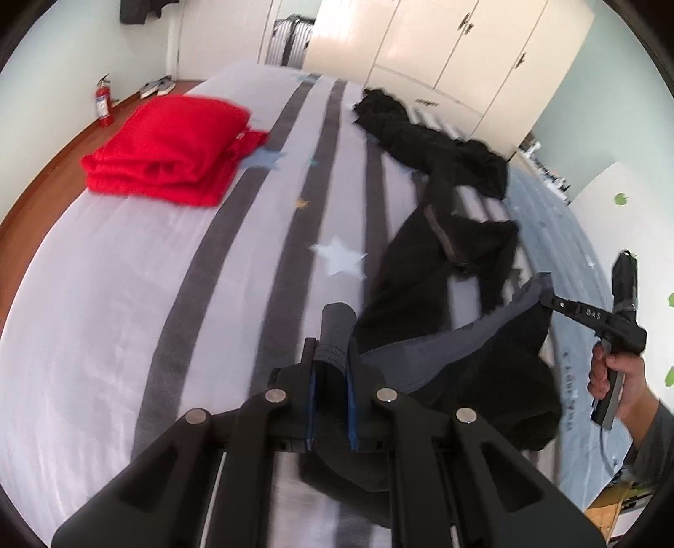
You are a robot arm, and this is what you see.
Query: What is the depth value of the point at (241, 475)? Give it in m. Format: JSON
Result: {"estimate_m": 0.043}
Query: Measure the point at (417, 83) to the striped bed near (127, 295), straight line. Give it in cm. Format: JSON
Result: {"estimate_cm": 167.4}
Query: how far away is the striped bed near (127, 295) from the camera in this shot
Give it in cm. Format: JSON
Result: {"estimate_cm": 21.5}
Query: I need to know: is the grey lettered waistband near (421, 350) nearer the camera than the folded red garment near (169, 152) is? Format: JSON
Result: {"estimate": true}
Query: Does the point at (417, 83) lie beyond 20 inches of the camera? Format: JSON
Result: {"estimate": true}
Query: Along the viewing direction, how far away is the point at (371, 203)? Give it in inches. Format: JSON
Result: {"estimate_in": 15.6}
